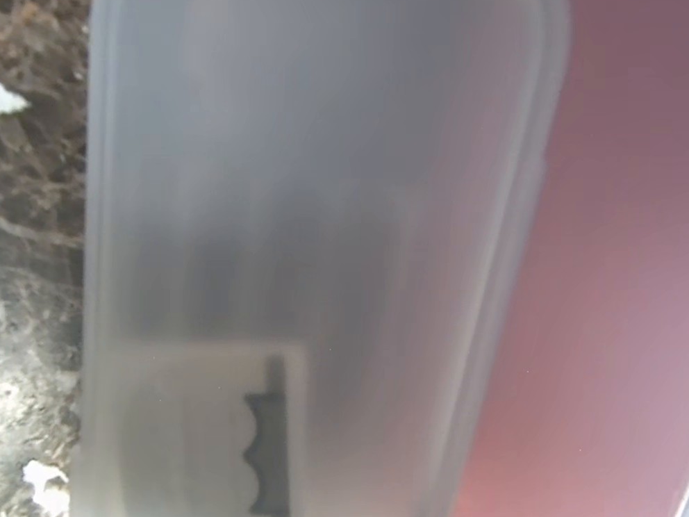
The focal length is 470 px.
A string stretched from pixel (594, 252) to the frosted case located at (305, 178) would measure 0.075 meters.
The range from the camera to pixel (137, 319) is 0.100 meters.
Pixel (1, 388) appears at a camera distance of 0.092 meters.
The camera's distance to pixel (594, 252) is greater than its distance to pixel (145, 320) by 0.031 meters.
